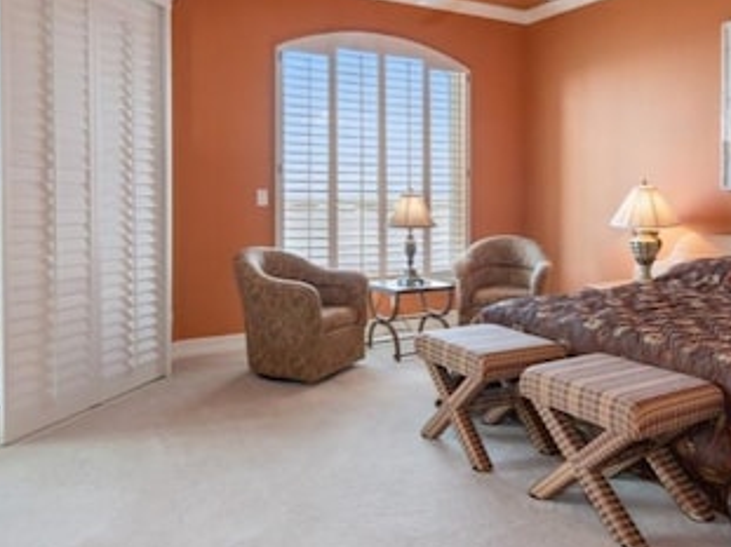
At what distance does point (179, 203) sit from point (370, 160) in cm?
158

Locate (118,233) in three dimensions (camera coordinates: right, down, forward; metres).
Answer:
(-1.43, -0.26, 4.43)

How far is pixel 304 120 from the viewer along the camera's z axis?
5.69m

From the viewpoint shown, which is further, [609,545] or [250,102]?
[250,102]

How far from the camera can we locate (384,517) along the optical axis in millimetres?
2805

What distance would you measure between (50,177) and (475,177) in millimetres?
3714

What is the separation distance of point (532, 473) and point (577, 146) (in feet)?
12.1

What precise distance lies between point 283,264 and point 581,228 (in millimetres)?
2647

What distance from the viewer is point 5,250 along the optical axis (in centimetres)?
366

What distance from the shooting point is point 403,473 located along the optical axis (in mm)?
3211

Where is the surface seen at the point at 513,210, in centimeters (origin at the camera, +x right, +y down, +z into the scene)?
(144, -62, 673)

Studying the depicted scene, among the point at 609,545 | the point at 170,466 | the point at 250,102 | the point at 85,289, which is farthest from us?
the point at 250,102

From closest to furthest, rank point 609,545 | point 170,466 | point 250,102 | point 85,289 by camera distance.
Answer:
point 609,545
point 170,466
point 85,289
point 250,102

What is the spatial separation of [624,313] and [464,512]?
1.28 m

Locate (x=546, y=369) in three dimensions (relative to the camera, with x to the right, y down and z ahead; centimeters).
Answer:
(74, 38, 289)

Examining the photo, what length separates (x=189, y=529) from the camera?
110 inches

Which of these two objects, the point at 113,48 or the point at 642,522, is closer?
the point at 642,522

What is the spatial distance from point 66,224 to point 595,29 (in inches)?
169

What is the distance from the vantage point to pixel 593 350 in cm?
321

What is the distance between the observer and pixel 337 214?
5.87 metres

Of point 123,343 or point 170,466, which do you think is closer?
point 170,466

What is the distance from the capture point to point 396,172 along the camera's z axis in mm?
6106

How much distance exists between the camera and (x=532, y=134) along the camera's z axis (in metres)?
6.59
